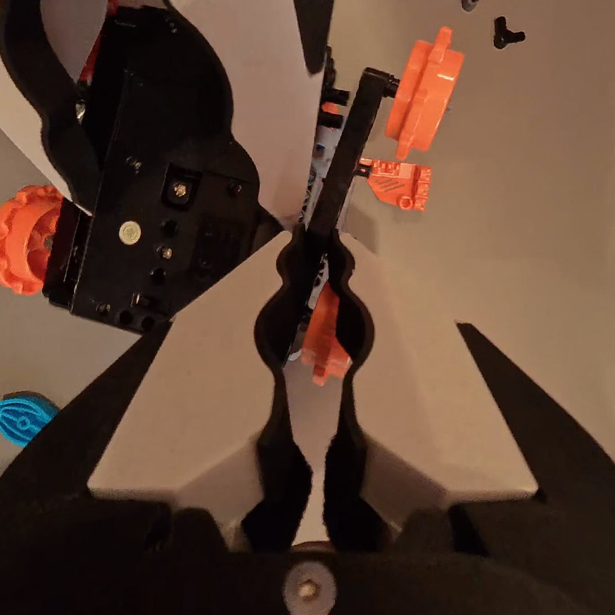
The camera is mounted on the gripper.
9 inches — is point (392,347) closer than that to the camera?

yes

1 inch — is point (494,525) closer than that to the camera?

no

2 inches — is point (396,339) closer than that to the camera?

no

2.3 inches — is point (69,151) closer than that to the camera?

no

